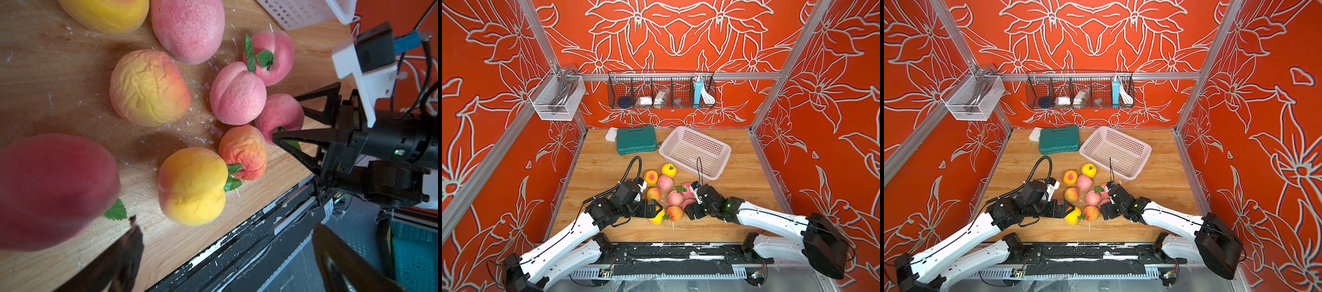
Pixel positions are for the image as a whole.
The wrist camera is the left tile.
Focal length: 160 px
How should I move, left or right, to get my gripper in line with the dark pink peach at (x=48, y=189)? left
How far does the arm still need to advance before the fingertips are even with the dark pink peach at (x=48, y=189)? 1.4 centimetres
